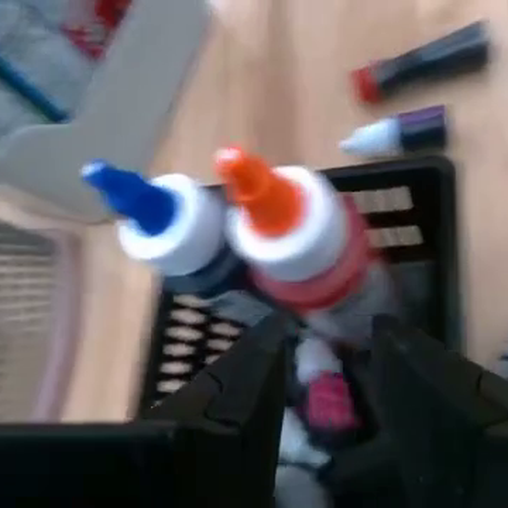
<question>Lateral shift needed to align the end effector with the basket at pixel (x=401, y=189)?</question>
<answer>The lateral move that lines the hand up with the basket at pixel (x=401, y=189) is 1.1 inches to the right.</answer>
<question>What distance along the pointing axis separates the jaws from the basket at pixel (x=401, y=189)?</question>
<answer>Counting only the direction the gripper points, the basket at pixel (x=401, y=189) is ahead of the jaw tips by 2.4 inches.</answer>
